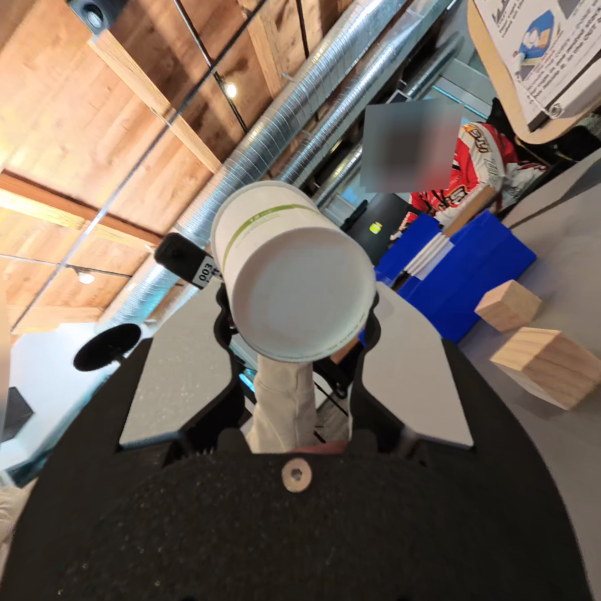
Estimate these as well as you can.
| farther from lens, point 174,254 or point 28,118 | point 28,118 |
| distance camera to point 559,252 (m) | 0.34 |
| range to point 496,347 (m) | 0.29 |
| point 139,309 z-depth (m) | 3.16 |
